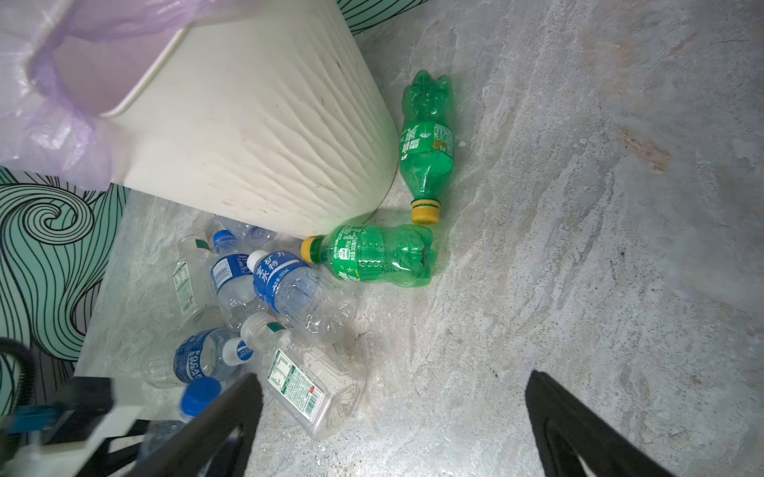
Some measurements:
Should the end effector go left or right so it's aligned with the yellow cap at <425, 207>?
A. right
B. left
A. right

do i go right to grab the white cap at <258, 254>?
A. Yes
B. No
B. No

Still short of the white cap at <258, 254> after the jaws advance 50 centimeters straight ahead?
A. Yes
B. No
B. No

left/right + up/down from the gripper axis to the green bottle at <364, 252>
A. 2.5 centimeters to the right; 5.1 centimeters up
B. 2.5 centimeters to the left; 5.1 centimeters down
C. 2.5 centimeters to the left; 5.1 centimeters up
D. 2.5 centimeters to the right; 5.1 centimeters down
B. 2.5 centimeters to the left; 5.1 centimeters down

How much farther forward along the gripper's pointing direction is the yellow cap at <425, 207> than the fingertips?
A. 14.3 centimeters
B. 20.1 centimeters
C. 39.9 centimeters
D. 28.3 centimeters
B. 20.1 centimeters

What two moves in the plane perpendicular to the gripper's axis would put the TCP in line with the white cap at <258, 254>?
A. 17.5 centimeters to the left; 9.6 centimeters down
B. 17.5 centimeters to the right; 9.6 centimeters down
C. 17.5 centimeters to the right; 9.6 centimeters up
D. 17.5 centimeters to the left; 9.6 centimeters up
A. 17.5 centimeters to the left; 9.6 centimeters down

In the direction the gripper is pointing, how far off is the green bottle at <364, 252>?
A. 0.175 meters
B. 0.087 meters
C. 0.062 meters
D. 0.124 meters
A. 0.175 meters

